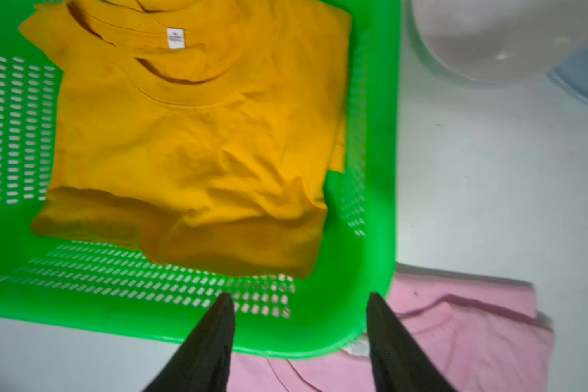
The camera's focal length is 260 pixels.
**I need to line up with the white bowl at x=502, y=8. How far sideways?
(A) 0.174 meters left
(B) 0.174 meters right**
B

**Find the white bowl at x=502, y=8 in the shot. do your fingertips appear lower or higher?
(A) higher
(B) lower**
B

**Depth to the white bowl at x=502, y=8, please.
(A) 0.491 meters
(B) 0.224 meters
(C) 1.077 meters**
B

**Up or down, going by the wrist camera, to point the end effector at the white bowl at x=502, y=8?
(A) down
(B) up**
B

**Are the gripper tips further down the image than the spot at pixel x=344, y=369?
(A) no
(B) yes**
A

